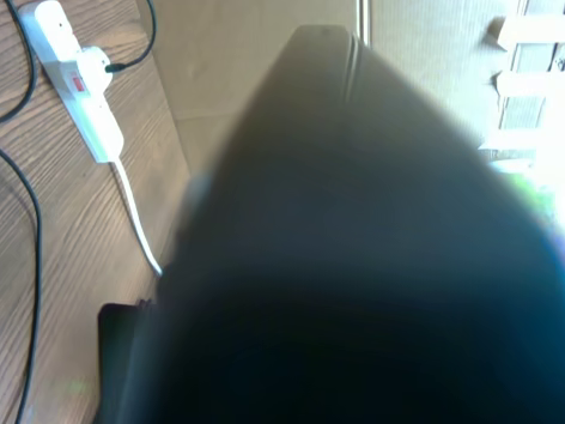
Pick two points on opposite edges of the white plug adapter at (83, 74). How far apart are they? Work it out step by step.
Real size ≈ 7.0 cm
Edges: (57, 90), (108, 61)
Size in pixels = √((108 - 57)² + (90 - 61)²) = 59 px
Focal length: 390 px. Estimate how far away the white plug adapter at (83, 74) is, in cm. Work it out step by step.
Distance from the camera = focal length × real size / size in pixels = 390 × 7.0 / 59 = 46.3 cm
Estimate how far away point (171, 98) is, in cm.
85.5
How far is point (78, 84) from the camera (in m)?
0.457
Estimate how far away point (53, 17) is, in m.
0.442
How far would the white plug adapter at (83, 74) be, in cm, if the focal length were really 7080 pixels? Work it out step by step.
Distance from the camera = focal length × real size / size in pixels = 7080 × 7.0 / 59 = 840.0 cm
